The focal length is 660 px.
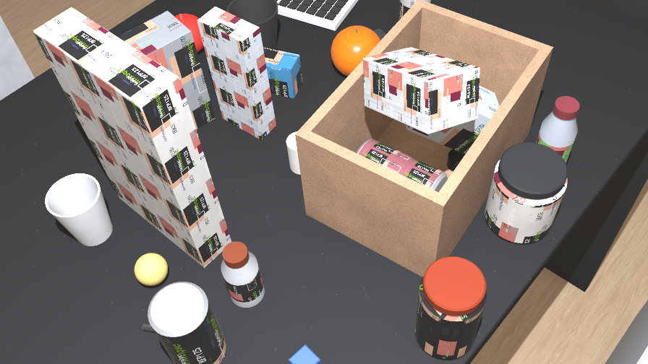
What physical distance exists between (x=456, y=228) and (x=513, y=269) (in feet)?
0.318

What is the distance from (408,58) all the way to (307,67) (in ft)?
1.064

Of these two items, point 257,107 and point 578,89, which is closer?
point 257,107

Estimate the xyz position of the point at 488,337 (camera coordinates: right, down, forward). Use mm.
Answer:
(204, 193, 813)

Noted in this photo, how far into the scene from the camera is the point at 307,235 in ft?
2.954

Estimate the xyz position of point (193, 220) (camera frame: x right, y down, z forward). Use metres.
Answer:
(-0.160, 0.047, 0.801)

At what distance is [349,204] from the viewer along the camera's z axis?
82.9cm

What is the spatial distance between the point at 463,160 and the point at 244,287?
302 mm

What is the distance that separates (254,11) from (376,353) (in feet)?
2.055

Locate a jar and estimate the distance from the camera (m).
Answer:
[526,192], 0.788 m

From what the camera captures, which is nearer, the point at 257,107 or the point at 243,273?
the point at 243,273

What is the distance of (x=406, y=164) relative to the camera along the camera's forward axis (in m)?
0.878

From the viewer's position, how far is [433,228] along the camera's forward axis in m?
0.754

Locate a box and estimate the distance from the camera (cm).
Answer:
[421,89], 74.4 cm

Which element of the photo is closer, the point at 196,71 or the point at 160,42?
the point at 160,42

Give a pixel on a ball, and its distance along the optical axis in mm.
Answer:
(150, 269), 836 mm

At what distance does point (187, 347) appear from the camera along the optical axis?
0.716m

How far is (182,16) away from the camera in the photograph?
1.104m

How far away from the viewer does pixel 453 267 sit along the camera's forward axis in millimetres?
711

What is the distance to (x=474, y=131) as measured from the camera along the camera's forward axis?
0.897 m
